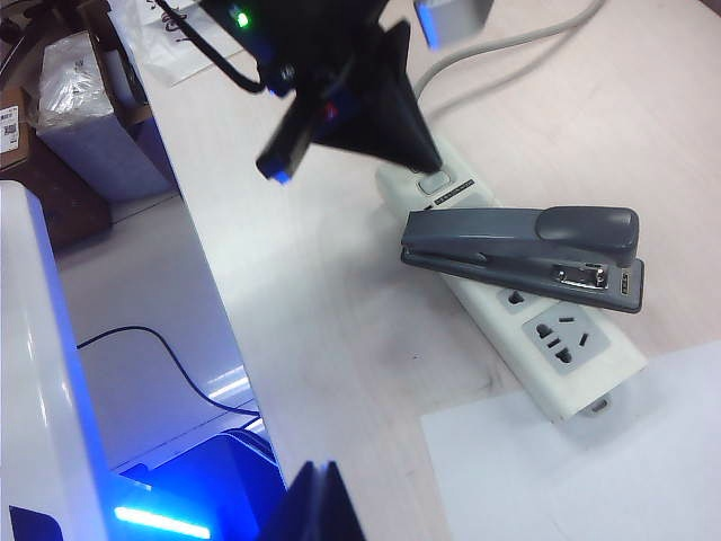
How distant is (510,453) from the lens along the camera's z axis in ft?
0.956

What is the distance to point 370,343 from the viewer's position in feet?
1.086

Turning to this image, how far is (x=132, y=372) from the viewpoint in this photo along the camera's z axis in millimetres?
1069

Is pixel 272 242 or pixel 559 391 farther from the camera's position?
pixel 272 242

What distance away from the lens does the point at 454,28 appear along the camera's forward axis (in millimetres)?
213

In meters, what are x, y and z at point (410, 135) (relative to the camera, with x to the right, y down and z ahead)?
(0.025, -0.075, 0.290)

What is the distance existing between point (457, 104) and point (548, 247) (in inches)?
7.58

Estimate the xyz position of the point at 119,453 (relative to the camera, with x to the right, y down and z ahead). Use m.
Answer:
(-0.480, 0.359, 1.001)

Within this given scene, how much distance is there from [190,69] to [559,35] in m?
0.322

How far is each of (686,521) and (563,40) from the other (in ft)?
1.167

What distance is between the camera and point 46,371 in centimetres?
33.5

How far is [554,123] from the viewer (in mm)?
388

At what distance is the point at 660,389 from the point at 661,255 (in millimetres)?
88

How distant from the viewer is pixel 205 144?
0.427 m

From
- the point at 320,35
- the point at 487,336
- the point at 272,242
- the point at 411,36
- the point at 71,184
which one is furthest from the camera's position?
the point at 71,184

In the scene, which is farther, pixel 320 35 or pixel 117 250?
pixel 117 250

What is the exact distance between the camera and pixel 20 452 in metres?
0.309

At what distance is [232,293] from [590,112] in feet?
0.976

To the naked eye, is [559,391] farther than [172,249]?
No

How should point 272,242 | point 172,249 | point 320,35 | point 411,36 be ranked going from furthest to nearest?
point 172,249
point 411,36
point 272,242
point 320,35

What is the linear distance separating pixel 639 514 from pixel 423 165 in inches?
8.80

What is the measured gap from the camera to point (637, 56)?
405 millimetres

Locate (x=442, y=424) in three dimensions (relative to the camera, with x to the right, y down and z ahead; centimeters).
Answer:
(4.4, 9.2, 30.3)
